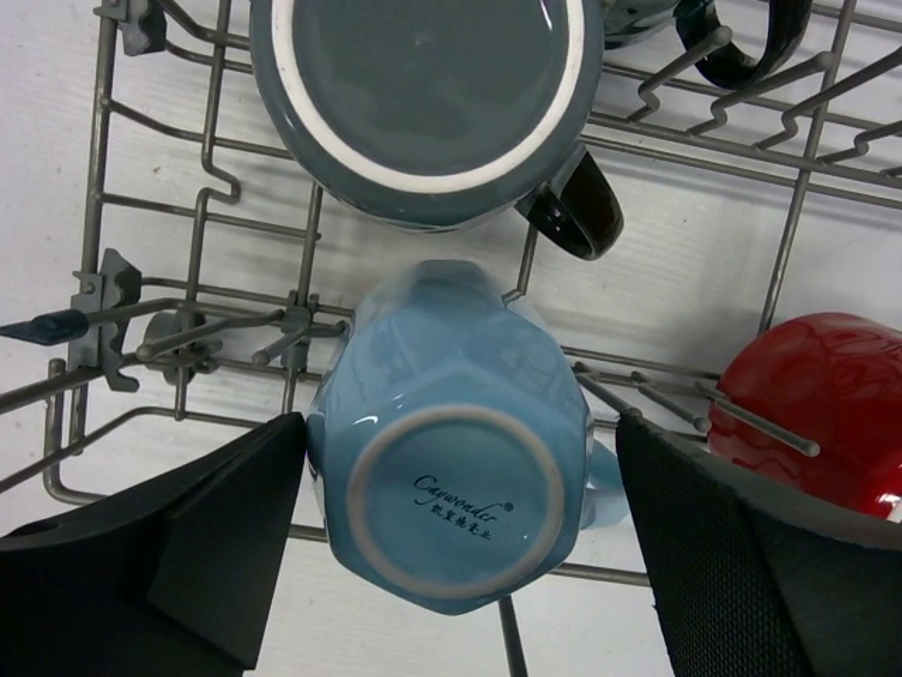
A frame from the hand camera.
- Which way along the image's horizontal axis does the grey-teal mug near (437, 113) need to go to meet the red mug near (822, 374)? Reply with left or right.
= right
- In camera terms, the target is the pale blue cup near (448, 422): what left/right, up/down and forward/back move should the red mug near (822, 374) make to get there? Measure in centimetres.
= left 12.7, down 0.6, back 7.3
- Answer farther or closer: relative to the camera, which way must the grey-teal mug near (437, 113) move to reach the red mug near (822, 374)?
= farther
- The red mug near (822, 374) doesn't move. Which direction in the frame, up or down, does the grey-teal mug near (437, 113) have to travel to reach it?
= down
